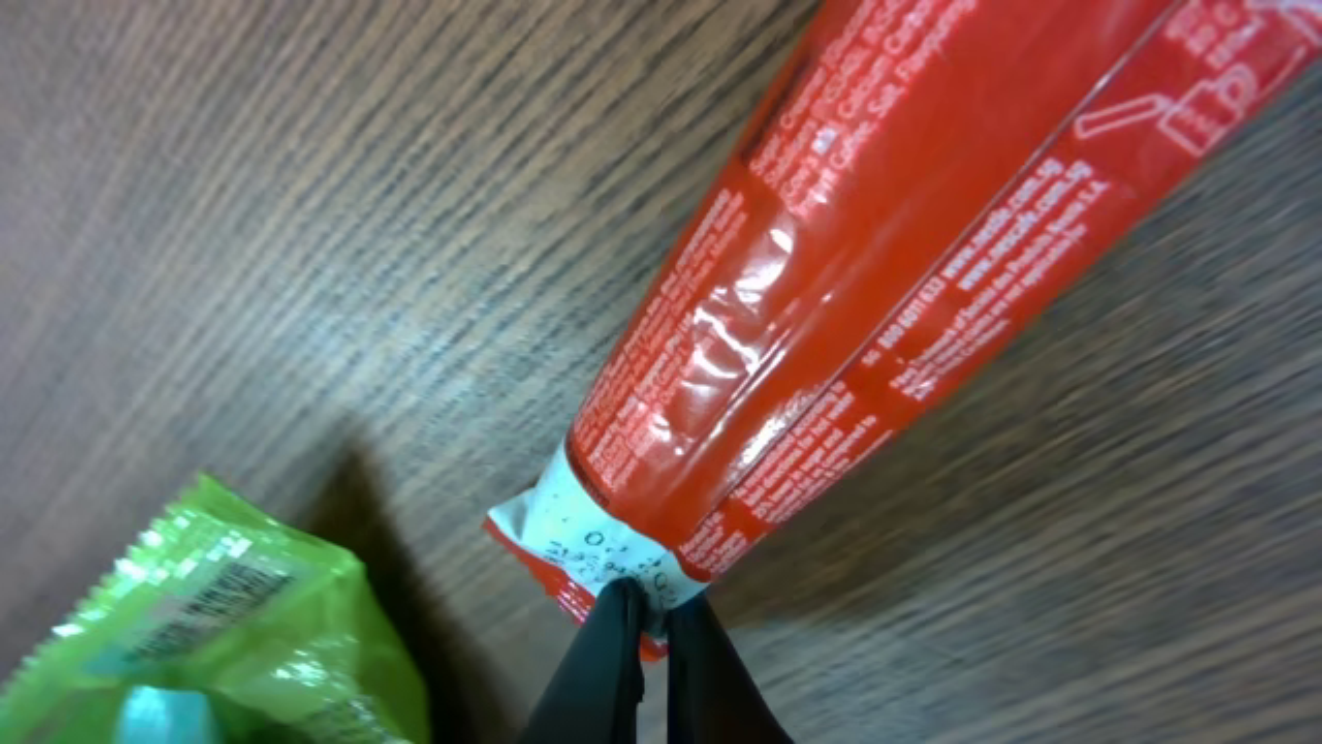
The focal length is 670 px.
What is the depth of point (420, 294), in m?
0.10
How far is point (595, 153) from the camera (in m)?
0.09
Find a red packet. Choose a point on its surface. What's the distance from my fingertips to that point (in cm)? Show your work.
Where the fingertips would meet: pixel (653, 616), depth ≈ 9.5 cm
Red packet: pixel (868, 269), depth ≈ 6.2 cm
Ahead = object depth - fingertip depth = 6.2 - 9.5 = -3.3 cm
Right of the fingertips ≈ 2.0 cm
Down from the fingertips ≈ -4.4 cm
Distance = sqrt(ahead^2 + right^2 + down^2) = sqrt((-3.3)^2 + 2.0^2 + (-4.4)^2) = 5.9 cm
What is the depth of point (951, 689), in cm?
9.1
